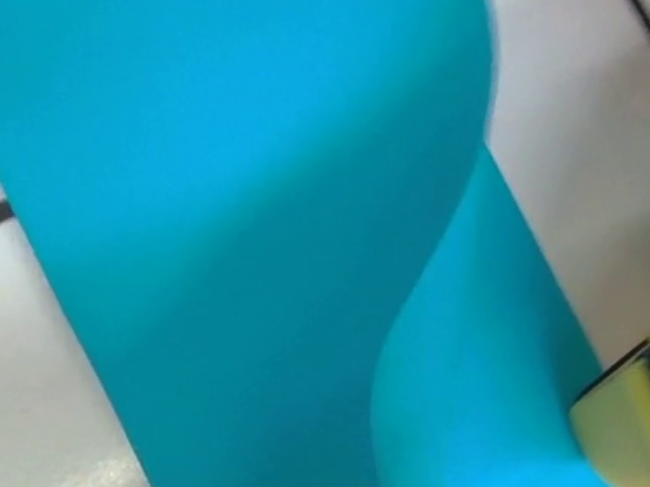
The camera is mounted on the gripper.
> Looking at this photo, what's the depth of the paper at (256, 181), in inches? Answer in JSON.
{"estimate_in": 5.7}
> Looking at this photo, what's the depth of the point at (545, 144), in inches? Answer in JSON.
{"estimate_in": 6.1}
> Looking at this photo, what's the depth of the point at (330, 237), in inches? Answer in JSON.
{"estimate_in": 5.7}
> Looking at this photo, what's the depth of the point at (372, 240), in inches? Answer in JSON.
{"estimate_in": 5.7}
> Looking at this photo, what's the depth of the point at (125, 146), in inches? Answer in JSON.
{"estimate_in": 5.6}
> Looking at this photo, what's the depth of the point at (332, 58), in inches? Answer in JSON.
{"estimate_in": 5.9}
